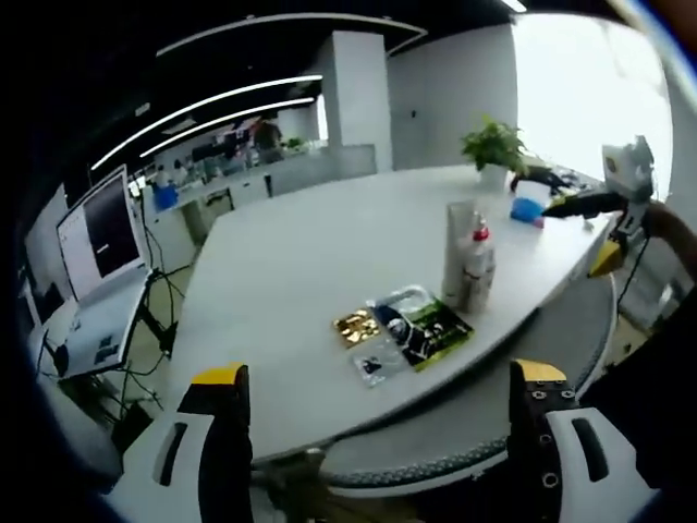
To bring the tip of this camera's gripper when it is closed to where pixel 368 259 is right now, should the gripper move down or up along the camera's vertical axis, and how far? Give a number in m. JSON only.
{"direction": "up", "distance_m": 0.068}

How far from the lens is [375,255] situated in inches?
21.32

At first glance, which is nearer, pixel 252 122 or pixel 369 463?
pixel 369 463

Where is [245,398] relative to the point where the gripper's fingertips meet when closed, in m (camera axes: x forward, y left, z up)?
(-0.045, 0.053, -0.007)

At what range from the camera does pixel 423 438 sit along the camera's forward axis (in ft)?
0.692

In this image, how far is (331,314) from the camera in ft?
1.287

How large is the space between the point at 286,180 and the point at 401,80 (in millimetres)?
2717

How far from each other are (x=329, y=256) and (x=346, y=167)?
172.8 centimetres

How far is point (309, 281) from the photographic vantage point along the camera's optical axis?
1.561 feet

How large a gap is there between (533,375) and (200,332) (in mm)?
506

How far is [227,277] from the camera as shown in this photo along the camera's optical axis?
51.4 cm

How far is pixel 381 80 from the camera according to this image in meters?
2.177

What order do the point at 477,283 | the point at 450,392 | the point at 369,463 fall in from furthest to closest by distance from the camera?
the point at 477,283 → the point at 450,392 → the point at 369,463

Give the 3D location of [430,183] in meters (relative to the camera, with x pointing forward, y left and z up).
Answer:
(1.068, -0.291, 0.416)

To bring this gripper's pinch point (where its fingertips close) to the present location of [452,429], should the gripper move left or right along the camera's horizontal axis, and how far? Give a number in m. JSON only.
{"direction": "right", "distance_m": 0.099}

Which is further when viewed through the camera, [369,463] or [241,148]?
[241,148]

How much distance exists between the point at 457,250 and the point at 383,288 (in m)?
0.174

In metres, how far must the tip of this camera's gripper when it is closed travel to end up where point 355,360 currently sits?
0.205

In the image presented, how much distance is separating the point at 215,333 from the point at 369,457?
350mm

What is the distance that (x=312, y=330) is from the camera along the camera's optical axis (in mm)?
362

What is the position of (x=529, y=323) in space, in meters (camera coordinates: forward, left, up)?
(0.334, -0.281, -0.099)

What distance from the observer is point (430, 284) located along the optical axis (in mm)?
437

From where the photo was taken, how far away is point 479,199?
0.839 m

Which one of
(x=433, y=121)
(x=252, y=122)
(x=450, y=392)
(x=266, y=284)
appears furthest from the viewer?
(x=252, y=122)

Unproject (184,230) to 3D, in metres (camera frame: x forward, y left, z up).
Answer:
(2.004, 2.178, 0.432)

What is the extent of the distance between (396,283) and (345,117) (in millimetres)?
2625
